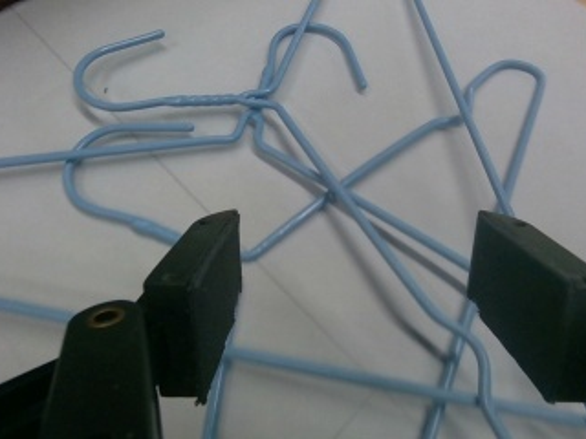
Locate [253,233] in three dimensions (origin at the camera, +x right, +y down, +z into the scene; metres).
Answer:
(-0.018, 0.006, 0.184)

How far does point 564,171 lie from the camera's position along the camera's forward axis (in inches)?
8.15

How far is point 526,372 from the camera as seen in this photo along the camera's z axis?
7.8cm

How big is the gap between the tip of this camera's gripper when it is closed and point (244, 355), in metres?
0.076

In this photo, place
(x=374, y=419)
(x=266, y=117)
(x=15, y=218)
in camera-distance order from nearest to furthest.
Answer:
1. (x=374, y=419)
2. (x=15, y=218)
3. (x=266, y=117)

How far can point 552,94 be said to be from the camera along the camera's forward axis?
23.2 centimetres

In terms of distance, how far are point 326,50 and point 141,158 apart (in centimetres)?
12.5

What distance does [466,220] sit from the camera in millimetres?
191

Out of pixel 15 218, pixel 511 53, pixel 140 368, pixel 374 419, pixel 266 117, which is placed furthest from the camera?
pixel 511 53

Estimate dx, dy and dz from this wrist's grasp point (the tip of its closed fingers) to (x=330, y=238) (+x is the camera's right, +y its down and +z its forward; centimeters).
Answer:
(0.1, 0.1, 7.3)

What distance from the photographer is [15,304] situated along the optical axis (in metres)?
0.167

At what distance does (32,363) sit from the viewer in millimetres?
158

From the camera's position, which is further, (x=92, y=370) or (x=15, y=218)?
(x=15, y=218)

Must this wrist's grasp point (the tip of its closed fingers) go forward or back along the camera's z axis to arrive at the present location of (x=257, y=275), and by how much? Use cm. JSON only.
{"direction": "forward", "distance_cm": 6.4}

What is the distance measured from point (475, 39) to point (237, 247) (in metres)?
0.236

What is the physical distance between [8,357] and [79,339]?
0.414 feet

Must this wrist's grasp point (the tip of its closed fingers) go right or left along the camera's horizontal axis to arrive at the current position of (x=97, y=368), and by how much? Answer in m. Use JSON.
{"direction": "left", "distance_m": 0.044}

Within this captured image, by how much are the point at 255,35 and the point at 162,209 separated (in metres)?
0.124

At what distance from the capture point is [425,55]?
0.241m

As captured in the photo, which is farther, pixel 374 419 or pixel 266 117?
pixel 266 117

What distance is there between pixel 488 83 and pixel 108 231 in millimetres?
224

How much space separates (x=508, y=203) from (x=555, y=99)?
90 mm

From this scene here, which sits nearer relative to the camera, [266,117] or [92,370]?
[92,370]

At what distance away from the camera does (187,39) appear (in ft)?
0.777

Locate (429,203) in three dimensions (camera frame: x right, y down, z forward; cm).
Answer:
(6.8, -0.8, 19.5)

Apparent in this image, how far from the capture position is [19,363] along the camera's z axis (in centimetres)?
15.8

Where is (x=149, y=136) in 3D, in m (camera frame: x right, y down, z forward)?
(-0.072, -0.042, 0.206)
